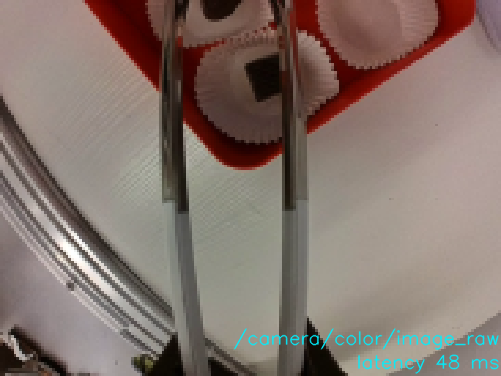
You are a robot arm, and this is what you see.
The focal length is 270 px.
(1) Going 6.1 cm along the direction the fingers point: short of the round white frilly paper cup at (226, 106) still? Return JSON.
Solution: {"result": true}
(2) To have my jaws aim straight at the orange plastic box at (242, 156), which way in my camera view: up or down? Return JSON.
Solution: {"result": "up"}
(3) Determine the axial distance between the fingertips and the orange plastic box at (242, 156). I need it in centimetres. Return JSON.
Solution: {"result_cm": 8.0}
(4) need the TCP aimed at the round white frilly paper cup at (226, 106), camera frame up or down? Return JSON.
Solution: {"result": "up"}
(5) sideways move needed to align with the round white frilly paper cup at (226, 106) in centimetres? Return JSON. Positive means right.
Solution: {"right_cm": -1.0}
